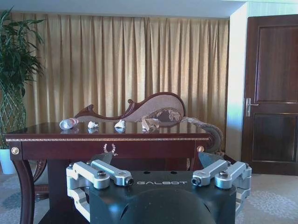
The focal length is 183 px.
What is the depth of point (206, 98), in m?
3.297
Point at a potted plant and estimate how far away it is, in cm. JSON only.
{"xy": [14, 75], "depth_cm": 233.5}
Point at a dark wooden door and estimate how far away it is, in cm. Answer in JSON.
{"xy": [272, 93], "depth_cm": 231.0}
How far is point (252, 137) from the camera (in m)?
2.379
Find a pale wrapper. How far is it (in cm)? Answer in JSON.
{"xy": [149, 124], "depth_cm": 122.6}
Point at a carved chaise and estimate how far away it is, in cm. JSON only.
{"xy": [153, 108], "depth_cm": 260.3}
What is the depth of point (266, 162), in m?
2.349
